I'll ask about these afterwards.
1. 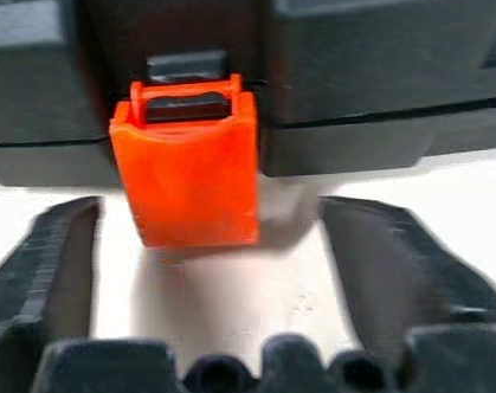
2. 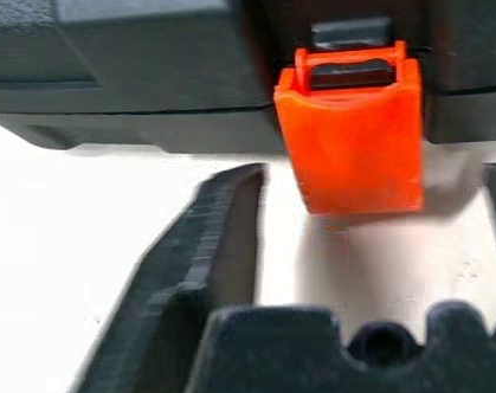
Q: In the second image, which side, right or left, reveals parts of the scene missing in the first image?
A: left
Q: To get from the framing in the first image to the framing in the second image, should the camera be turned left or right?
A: left
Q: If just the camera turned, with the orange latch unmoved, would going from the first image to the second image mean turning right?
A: no
